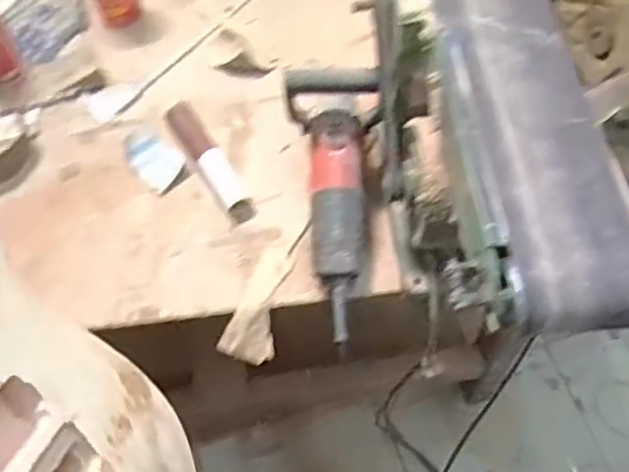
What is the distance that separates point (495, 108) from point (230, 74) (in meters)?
0.49

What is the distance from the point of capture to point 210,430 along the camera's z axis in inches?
46.33

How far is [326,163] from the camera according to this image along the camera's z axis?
79.7cm

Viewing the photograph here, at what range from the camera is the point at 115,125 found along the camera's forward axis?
910mm

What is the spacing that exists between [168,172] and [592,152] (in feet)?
1.76

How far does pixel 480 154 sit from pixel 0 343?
1.287ft

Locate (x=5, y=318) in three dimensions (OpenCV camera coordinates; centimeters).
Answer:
(-20.4, 5.5, 44.3)

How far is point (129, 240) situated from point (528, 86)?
1.705ft

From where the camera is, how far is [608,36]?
941 mm

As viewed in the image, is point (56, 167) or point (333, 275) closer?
point (333, 275)

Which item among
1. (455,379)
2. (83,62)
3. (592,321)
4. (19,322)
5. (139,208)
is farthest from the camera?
(455,379)

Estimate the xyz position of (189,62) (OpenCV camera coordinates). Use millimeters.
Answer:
(-183, -254, 989)

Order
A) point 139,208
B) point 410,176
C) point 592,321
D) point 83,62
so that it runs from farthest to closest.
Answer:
point 83,62 → point 139,208 → point 410,176 → point 592,321

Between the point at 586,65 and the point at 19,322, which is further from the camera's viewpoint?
the point at 586,65

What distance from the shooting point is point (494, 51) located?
0.62m

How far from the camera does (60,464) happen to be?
1.474 ft

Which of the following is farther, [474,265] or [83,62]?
[83,62]

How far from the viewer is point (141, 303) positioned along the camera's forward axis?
80.9 centimetres

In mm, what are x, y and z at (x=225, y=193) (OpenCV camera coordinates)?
(-113, -55, 859)

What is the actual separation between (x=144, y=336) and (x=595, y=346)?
94.0 centimetres

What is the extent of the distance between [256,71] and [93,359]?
1.884 ft

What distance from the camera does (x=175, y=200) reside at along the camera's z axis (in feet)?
2.88

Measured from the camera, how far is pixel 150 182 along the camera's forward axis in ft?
2.90
